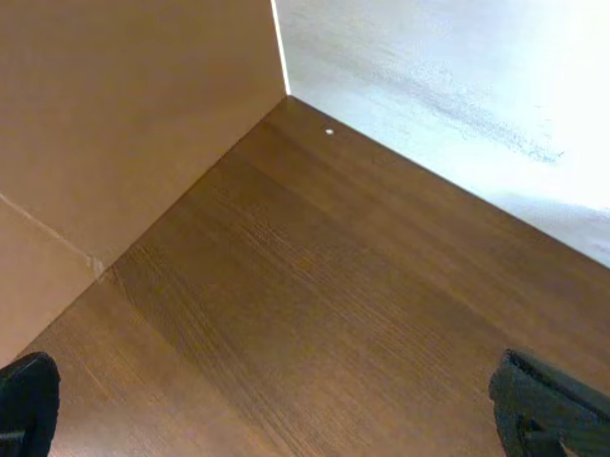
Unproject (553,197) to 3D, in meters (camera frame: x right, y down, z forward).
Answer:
(0.300, -0.038, 0.505)

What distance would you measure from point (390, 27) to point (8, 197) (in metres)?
0.462

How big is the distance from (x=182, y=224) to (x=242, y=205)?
0.095 m

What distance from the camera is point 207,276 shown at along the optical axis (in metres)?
0.579

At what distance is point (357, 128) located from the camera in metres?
0.671

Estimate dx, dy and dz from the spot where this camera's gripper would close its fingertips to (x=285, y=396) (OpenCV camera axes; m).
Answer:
(-0.020, 0.168, 0.399)

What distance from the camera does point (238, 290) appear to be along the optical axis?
56.4 centimetres

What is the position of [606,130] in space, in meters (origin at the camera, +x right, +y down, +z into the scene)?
(0.287, -0.094, 0.399)

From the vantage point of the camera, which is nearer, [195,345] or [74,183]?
[74,183]

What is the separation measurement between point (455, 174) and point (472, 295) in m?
0.174

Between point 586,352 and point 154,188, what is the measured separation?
59.2 cm

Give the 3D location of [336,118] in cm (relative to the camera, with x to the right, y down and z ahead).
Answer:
(5.1, -18.3, 69.1)

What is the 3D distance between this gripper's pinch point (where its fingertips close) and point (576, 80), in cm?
42.0

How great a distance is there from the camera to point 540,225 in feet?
1.821

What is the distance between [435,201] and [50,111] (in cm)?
49.2

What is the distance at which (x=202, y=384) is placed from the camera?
20.07 inches

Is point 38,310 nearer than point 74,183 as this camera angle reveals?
No

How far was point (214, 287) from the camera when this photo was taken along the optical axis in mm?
570

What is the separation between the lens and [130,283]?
58.5 centimetres

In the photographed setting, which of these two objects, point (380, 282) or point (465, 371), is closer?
point (465, 371)

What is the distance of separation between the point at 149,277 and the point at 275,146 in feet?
0.932

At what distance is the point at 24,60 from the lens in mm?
367

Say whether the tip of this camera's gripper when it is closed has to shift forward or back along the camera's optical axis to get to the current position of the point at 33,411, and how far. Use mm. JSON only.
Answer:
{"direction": "back", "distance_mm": 18}

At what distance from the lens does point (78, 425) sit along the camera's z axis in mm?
501

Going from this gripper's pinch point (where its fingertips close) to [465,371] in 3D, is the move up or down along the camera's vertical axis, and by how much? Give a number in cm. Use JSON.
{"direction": "down", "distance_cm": 13.4}

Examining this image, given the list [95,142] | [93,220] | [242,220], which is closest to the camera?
[95,142]

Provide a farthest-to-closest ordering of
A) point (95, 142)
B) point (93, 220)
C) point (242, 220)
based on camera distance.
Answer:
point (242, 220) > point (93, 220) > point (95, 142)
